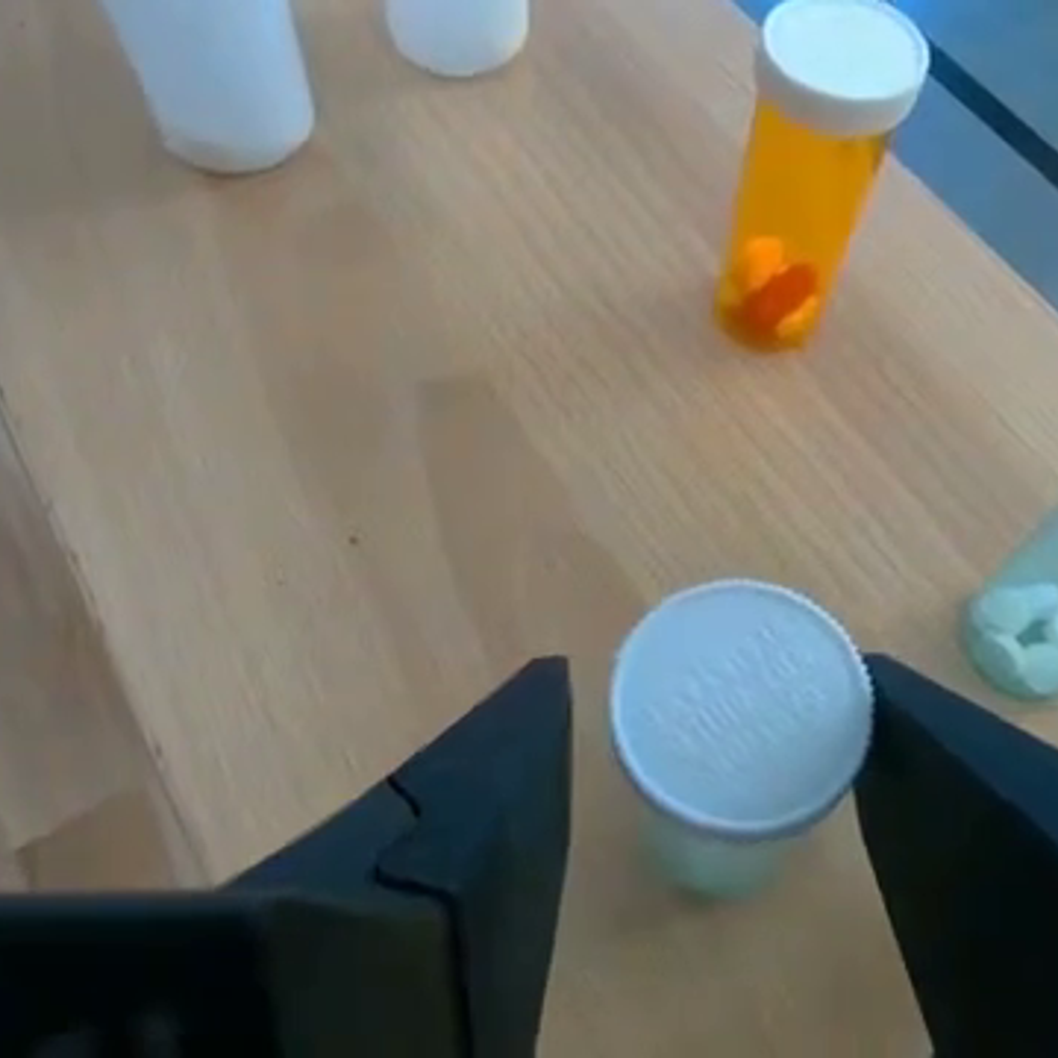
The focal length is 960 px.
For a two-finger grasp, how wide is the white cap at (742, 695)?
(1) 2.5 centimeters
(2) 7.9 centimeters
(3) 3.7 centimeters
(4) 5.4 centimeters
(1) 2.5 centimeters

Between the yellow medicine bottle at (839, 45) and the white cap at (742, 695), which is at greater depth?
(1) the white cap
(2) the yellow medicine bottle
(2) the yellow medicine bottle

